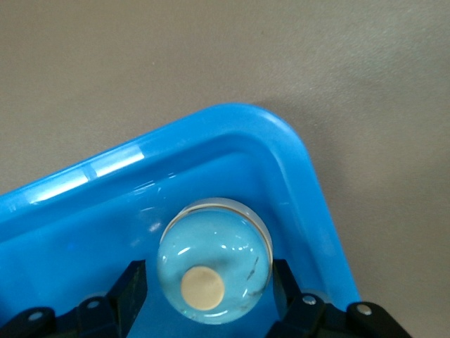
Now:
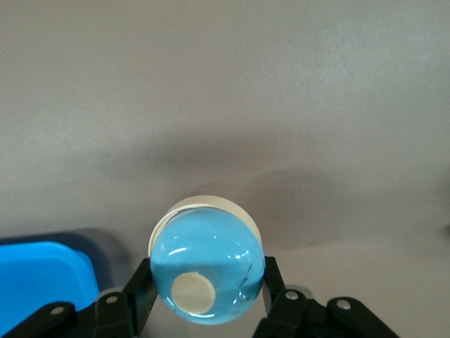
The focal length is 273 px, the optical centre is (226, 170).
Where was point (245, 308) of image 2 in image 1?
moved
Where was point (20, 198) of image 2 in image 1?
[131, 94]
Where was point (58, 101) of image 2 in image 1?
out of view
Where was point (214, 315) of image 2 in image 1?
moved
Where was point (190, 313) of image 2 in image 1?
moved
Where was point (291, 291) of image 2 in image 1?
on the gripper
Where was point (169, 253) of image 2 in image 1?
moved
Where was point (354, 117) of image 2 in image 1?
out of view
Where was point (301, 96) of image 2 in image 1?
out of view
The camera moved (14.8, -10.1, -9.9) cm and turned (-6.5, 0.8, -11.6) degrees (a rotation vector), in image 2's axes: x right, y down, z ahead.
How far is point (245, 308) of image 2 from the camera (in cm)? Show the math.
Same point in image 1: it moved, so can't triangulate
Estimated depth ≈ 13.4 cm
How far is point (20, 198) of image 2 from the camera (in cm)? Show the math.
Same point in image 1: (131, 94)
Lens distortion: small
Corrected for the turn = (131, 94) rotated by (6.5, -0.8, 11.6) degrees = (144, 40)
Shift in y = 40 − 198 = -158 px
Pixels from centre = 40 − 170 = -130 px
Depth = (focal length × move down − pixels from centre × move ahead) ÷ shift = (273 × (-10.1) − (-130) × (-9.9)) ÷ (-158) = (-2757.3 − 1287) ÷ (-158) = -4044.3 ÷ (-158) = 25.6 cm
